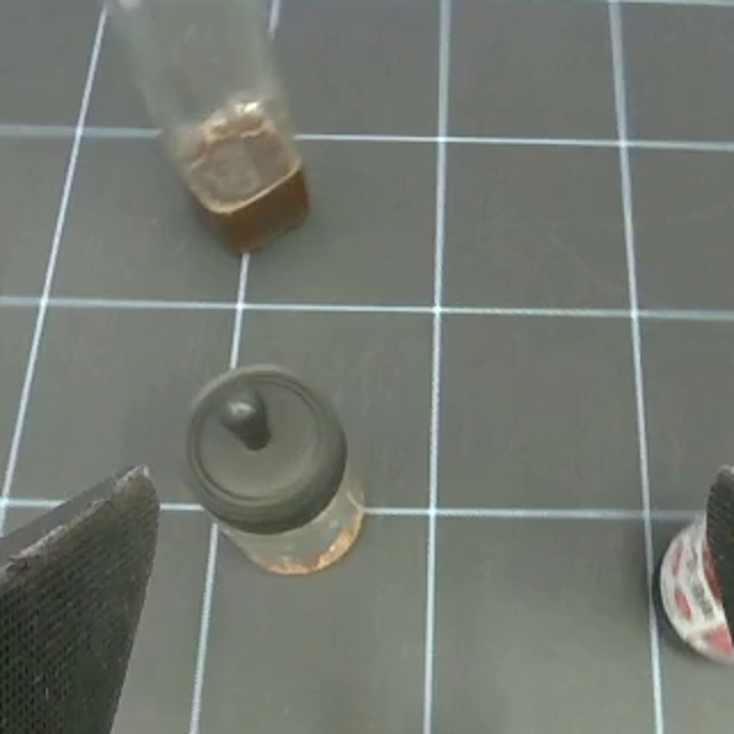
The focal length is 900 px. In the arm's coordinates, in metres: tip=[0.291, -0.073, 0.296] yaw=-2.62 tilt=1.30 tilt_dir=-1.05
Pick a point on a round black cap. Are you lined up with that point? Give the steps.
Round black cap: at (268, 440)
Where the gripper would land, going straight down: (431, 683)
Offset right in the image ≈ -0.060 m
Offset up in the image ≈ 0.072 m
Image right, in the arm's axes = (cos(yaw), sin(yaw)) = (cos(-2.62), sin(-2.62)) = (-0.867, -0.498)
Image up, in the arm's axes = (-sin(yaw), cos(yaw)) = (0.498, -0.867)
Move = offset right × image right + offset up × image up = -0.060 × (-0.867, -0.498) + 0.072 × (0.498, -0.867) = (0.088, -0.033) m
Target = tip + move = (0.291, -0.073) + (0.088, -0.033) = (0.379, -0.106) m
Distance to move = √(0.088² + (-0.033)²) = 0.094 m
Lined up (within 0.02 m)? 0.094 ≥ 0.02, so no
